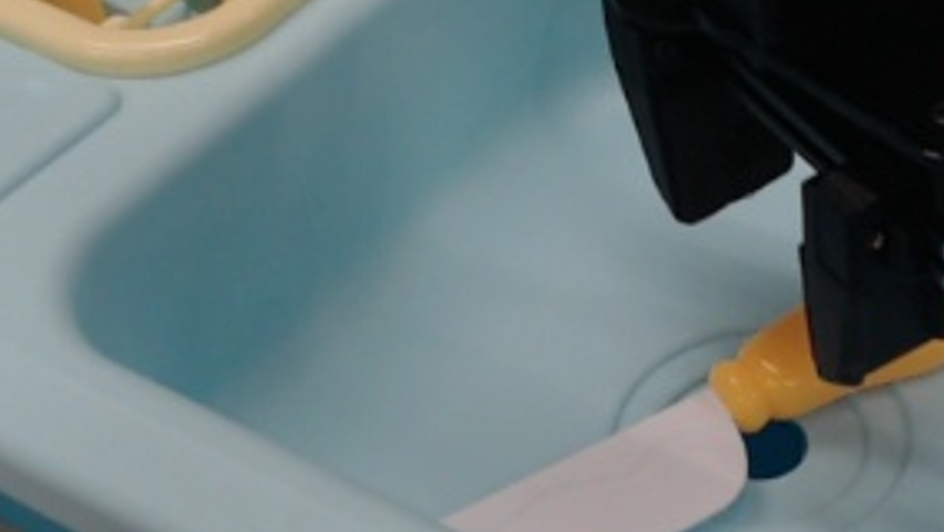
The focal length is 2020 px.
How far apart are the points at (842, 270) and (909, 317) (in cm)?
3.1
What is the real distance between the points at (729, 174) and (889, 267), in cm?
7.2
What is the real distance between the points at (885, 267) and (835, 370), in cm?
3.2
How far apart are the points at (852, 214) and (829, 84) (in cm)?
2.0
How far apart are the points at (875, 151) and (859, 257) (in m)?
0.017
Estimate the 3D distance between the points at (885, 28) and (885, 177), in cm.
2.4
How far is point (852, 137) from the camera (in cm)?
32.7
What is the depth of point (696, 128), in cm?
37.6
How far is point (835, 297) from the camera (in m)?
0.330
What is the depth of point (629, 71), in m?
0.366
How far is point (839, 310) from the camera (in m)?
0.331
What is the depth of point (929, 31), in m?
0.316
